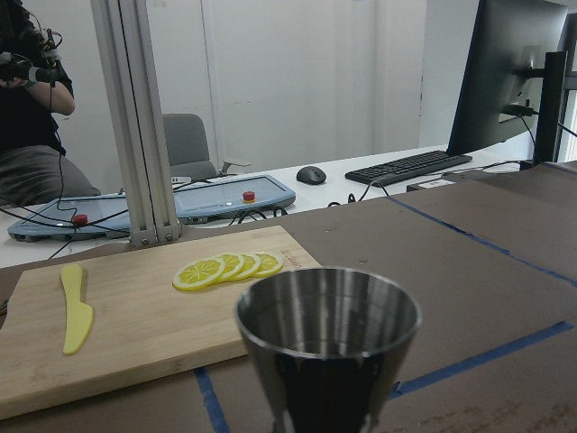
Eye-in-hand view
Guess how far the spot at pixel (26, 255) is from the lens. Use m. About 0.842 m from the camera.
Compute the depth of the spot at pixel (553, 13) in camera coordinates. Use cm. Somewhere near 97.4 cm.
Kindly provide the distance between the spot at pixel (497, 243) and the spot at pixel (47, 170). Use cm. It comes to 124.7 cm.
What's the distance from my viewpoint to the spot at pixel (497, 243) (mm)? That's 556 mm.
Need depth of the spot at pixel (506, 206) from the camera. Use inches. The spot at pixel (506, 206) sits about 27.0 in away.
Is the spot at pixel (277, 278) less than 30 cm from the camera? Yes.
